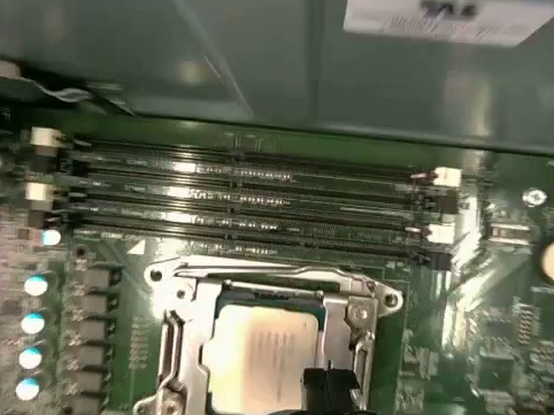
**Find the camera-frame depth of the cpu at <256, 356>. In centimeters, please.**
Measured from the camera, the cpu at <256, 356> is 18 centimeters away.

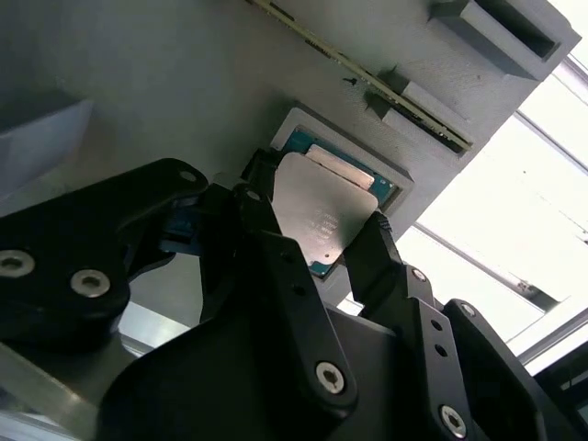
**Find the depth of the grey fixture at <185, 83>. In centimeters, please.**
Measured from the camera, the grey fixture at <185, 83> is 14 centimeters away.

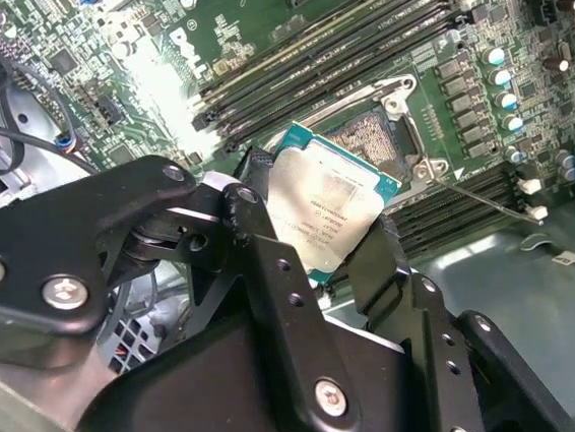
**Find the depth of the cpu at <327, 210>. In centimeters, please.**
Measured from the camera, the cpu at <327, 210> is 15 centimeters away.

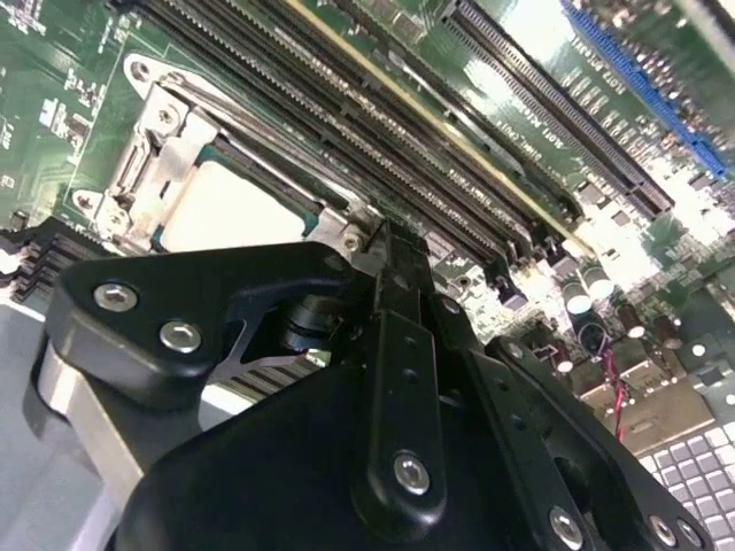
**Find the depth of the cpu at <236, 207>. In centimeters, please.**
Measured from the camera, the cpu at <236, 207> is 15 centimeters away.

